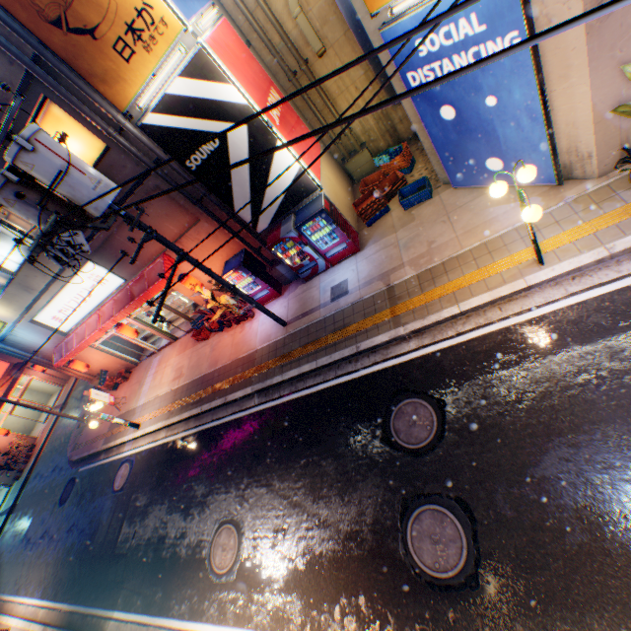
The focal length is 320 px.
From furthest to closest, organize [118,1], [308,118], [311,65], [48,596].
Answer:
[48,596] > [308,118] > [311,65] > [118,1]

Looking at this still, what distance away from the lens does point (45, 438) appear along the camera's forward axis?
23.0 meters

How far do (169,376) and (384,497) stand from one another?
12107 mm

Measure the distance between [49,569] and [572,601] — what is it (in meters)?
19.0

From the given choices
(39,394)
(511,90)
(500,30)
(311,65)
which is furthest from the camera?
(39,394)

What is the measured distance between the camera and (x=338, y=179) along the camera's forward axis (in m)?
11.7

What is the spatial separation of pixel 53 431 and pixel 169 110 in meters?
25.9

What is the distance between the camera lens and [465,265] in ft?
25.2

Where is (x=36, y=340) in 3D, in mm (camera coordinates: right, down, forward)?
(-14373, 1297, 16281)

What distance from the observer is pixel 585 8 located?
4621 mm

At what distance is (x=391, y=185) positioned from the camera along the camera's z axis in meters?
11.2

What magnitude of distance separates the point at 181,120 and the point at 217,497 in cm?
1048

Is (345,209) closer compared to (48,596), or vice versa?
(345,209)

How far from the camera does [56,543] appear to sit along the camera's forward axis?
14367 millimetres

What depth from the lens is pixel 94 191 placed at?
6227mm

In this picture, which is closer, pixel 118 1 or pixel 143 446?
pixel 118 1

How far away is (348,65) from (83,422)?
24103mm

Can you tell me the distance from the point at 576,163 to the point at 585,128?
839 millimetres

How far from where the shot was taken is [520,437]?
18.1 feet

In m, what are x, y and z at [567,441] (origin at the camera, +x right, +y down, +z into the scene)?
(4.07, 2.03, 5.09)

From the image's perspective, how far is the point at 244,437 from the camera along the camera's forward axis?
32.7 feet

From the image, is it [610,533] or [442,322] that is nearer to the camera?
[610,533]

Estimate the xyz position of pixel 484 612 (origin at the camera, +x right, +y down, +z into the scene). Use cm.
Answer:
(253, 445, 473)
